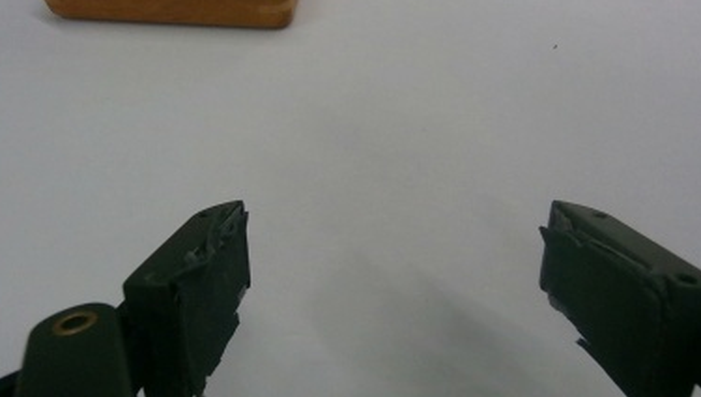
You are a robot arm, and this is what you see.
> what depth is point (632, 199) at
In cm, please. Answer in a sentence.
The camera is 15.3 cm from point (632, 199).
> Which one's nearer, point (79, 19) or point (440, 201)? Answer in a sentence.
I'd say point (440, 201).
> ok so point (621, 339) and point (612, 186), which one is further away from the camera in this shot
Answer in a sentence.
Point (612, 186) lies farther out.
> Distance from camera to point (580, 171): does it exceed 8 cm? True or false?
True.
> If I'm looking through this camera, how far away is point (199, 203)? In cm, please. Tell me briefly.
Roughly 14.9 cm from the viewpoint.
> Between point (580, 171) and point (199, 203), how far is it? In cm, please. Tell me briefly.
Best guess: 14.8 cm.
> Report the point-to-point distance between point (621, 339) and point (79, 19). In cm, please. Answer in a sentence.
That's roughly 25.5 cm.
